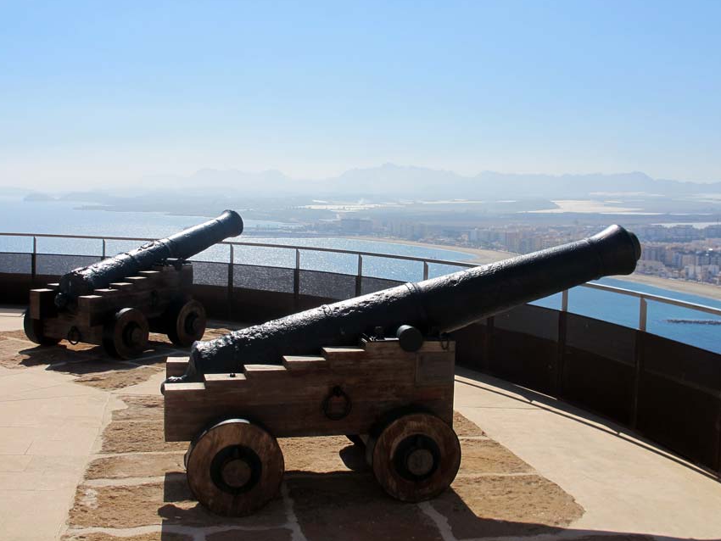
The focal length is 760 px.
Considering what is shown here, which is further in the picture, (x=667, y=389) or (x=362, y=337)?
(x=667, y=389)

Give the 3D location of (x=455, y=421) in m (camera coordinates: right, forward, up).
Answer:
(0.87, 7.01, -1.38)

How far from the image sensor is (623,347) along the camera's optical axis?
7.06 m

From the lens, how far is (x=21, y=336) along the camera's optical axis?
10.6 metres

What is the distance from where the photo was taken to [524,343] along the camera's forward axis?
27.8ft

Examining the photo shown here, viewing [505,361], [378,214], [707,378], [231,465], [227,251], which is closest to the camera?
[231,465]

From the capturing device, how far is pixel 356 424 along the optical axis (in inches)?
206

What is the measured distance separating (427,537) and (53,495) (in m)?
2.46

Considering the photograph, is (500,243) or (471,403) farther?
(500,243)

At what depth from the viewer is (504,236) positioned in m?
16.0

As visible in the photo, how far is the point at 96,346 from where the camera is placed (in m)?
10.4

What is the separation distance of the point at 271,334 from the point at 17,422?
282 cm

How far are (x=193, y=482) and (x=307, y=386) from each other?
958 mm

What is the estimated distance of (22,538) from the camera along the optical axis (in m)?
4.33

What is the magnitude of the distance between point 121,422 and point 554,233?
43.4 feet

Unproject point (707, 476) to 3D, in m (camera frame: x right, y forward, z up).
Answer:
(2.63, 5.83, -1.56)

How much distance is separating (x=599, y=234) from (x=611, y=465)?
71.0 inches

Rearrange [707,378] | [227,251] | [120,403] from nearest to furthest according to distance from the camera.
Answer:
[707,378]
[120,403]
[227,251]

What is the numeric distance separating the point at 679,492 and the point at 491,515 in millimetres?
1512

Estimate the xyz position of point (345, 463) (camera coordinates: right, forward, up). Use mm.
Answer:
(-114, 5847, -1482)

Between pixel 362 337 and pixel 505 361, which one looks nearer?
pixel 362 337

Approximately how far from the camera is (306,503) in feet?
16.5

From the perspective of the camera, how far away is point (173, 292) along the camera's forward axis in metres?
10.7
